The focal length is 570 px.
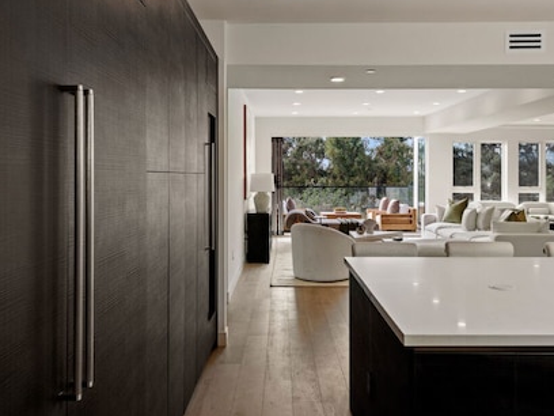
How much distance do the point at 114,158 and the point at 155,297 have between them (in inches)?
29.8

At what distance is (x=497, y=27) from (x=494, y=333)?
3.44m

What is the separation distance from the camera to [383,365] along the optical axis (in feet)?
6.90

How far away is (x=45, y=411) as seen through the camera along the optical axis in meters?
1.34

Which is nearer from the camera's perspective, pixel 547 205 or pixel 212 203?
pixel 212 203

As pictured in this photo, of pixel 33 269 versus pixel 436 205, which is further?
pixel 436 205

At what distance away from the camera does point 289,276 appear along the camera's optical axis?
7.48 meters

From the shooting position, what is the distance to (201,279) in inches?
142

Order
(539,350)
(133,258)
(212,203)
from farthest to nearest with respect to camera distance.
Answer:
(212,203)
(133,258)
(539,350)

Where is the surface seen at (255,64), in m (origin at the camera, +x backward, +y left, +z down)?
(-4.58, 0.16, -1.14)

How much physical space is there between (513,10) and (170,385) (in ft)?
11.2

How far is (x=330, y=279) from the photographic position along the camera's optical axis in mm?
6997

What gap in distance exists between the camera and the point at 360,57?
4484 millimetres

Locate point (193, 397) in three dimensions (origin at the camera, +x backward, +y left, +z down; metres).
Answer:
(-3.40, 0.48, 1.10)

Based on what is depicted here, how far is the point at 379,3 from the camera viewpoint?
391 cm

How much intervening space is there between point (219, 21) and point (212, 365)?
254cm

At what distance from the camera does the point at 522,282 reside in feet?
8.19

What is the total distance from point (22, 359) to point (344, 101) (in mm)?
9017

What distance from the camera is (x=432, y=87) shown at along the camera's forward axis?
18.4 feet

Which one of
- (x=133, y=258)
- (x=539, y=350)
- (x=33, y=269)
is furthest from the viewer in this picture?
(x=133, y=258)

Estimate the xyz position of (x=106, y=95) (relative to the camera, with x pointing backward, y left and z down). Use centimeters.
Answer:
(-174, 50, -33)

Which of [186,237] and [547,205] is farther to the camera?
[547,205]

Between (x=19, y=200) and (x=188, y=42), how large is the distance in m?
2.06
